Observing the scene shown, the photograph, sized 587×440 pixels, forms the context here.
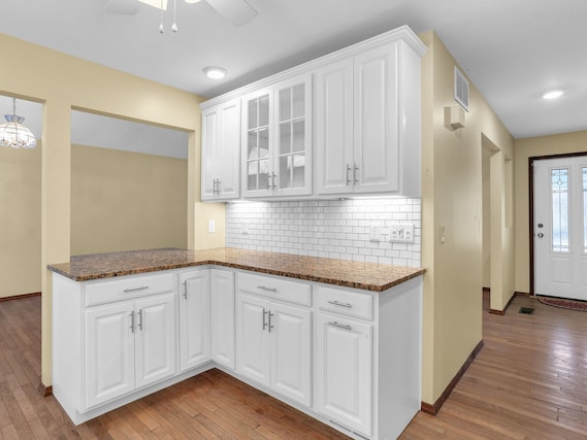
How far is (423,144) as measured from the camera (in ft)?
7.22

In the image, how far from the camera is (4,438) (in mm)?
1919

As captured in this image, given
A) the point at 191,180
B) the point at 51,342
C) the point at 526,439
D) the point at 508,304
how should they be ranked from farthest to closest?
the point at 508,304 > the point at 191,180 > the point at 51,342 > the point at 526,439

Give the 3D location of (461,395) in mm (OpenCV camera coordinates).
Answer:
(1220, 1274, 2432)

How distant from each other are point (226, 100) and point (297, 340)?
221 centimetres

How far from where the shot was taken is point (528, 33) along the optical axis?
2.23m

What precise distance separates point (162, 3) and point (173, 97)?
165 cm

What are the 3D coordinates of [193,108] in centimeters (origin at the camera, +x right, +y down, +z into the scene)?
(-101, -112, 333)

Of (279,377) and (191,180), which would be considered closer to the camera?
(279,377)

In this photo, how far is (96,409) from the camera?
2122 millimetres

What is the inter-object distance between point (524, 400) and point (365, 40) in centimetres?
270

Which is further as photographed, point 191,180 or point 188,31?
point 191,180

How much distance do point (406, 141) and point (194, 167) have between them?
2.16 metres

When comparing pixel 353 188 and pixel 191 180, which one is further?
pixel 191 180

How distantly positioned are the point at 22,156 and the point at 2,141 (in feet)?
5.23

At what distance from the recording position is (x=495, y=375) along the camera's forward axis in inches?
108

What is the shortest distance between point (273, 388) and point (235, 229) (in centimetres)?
174

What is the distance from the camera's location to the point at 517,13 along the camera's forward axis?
79.4 inches

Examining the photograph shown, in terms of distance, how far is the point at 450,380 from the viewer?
8.11ft

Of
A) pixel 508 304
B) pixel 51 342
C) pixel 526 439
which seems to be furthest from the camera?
pixel 508 304

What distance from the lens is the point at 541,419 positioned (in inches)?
84.6

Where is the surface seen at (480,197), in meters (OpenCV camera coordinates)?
(1.77, -0.21, 3.18)

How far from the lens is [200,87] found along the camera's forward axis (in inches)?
125
